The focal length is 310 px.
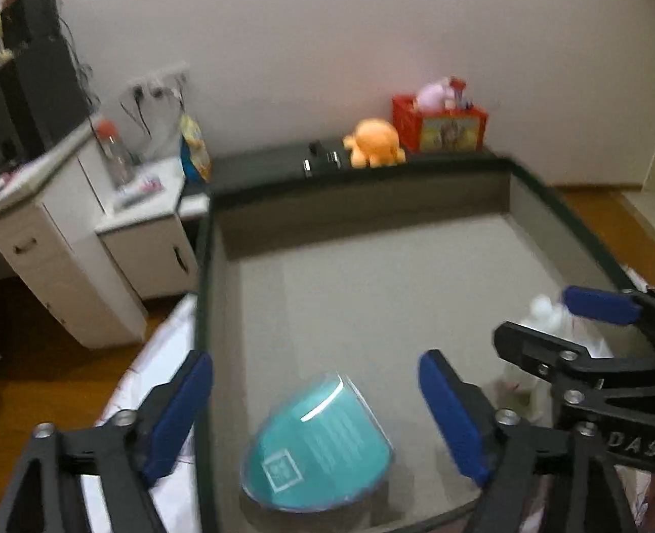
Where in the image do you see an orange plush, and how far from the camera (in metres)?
[373,141], 0.888 metres

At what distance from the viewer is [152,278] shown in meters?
0.96

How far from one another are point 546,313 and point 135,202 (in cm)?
104.0

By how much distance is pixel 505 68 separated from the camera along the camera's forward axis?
0.99m

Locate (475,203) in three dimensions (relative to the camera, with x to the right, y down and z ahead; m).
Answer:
(0.138, -0.058, 0.265)

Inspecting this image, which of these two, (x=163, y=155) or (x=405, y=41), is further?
(x=163, y=155)

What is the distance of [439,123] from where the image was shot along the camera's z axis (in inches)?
37.34

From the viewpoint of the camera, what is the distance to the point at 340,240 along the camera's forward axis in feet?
0.82

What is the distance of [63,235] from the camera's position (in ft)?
2.02

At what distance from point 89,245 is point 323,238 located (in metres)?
0.87

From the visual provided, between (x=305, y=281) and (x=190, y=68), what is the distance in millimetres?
1019

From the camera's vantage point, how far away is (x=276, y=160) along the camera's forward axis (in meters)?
1.01

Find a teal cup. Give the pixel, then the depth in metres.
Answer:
[320,447], 0.114 metres

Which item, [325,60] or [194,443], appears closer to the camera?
[194,443]

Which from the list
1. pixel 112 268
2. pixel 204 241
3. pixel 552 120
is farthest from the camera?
pixel 552 120

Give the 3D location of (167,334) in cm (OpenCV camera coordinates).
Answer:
(-11.4, 4.9, 19.9)

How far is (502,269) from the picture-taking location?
0.22m

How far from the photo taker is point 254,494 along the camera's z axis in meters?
0.10

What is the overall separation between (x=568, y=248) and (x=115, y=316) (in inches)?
44.71
